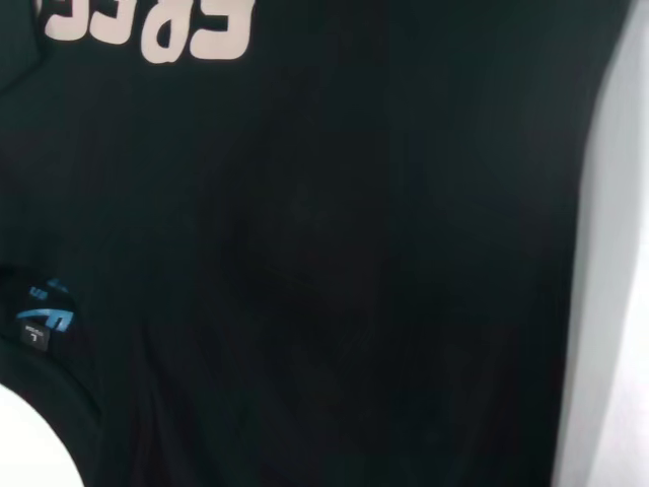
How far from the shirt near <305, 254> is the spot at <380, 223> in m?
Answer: 0.035
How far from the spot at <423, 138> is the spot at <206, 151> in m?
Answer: 0.107
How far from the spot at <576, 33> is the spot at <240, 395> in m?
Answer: 0.186
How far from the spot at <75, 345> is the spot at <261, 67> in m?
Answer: 0.164
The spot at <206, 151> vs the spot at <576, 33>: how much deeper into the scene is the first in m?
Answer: 0.076
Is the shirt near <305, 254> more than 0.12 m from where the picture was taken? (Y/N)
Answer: Y.
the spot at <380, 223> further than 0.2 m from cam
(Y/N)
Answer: Y.
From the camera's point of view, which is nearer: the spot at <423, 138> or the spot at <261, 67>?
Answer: spot at <423, 138>
